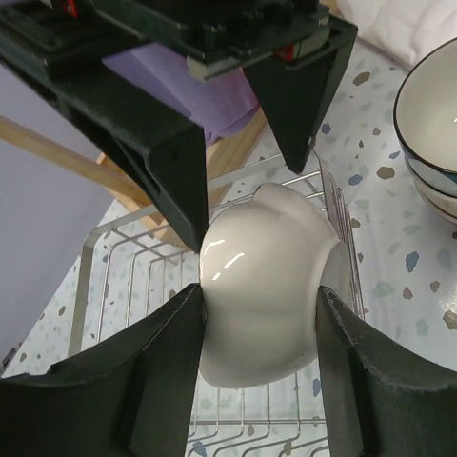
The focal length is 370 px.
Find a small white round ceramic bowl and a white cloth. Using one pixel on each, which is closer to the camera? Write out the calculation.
Small white round ceramic bowl: at (269, 249), depth ≈ 14.0 cm
White cloth: at (407, 29), depth ≈ 39.6 cm
Compare the depths: 14.0 < 39.6
Closer to the camera: small white round ceramic bowl
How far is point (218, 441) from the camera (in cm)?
38.6
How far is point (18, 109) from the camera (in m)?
0.506
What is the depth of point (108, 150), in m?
0.161
